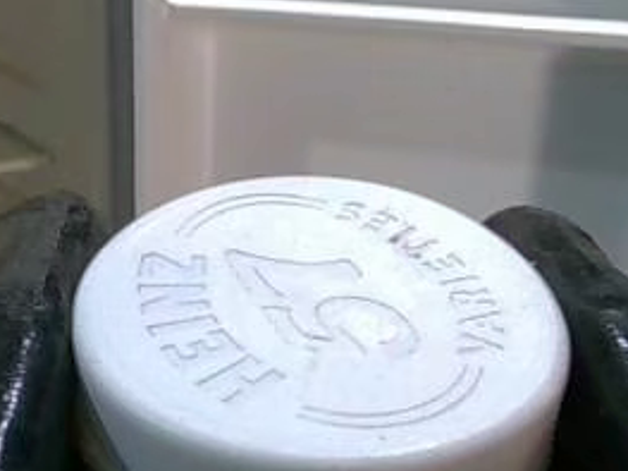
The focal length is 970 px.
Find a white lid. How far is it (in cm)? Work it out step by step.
Pixel: (325, 364)
Endpoints: (94, 418), (552, 418)
Apparent size = 552 - 94 = 458 px
Physical size ~ 3.1 cm
Depth = focal length * physical size / apparent size = 970 * 3.1 / 458 = 6.6 cm
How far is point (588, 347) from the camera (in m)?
0.071
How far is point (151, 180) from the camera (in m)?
0.641
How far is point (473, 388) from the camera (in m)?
0.065
